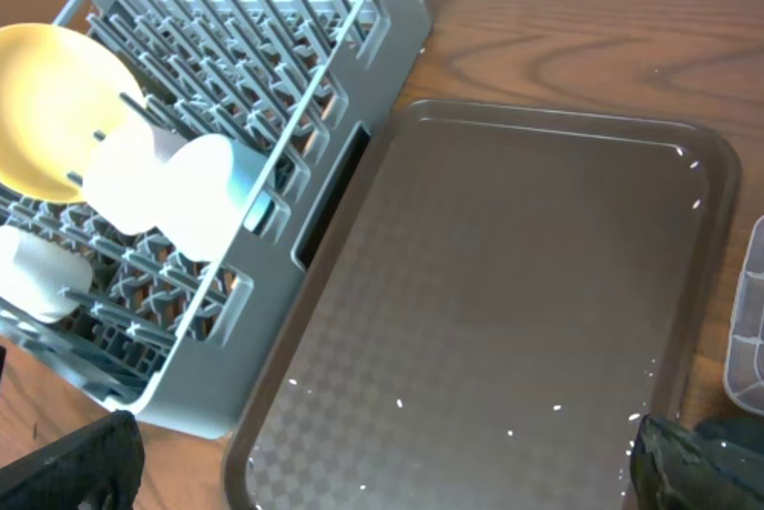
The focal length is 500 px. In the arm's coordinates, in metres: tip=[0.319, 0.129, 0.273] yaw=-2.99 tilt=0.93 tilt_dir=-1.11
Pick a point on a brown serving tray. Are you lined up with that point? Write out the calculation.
Brown serving tray: at (485, 344)
Where the gripper would land if lowered straight down: (540, 495)
Error right in the image ~ -0.027 m
Error up in the image ~ 0.105 m
Image right, in the arm's axes = (cos(yaw), sin(yaw)) = (cos(-2.99), sin(-2.99)) = (-0.989, -0.151)
Image up, in the arm's axes = (-sin(yaw), cos(yaw)) = (0.151, -0.989)
Move = error right * image right + error up * image up = -0.027 * (-0.989, -0.151) + 0.105 * (0.151, -0.989) = (0.043, -0.100) m
New position = tip + move = (0.319, 0.129) + (0.043, -0.100) = (0.362, 0.029) m
Distance to move = sqrt(0.043**2 + (-0.100)**2) = 0.109 m
Lined up (within 0.02 m)? 0.109 >= 0.02, so no
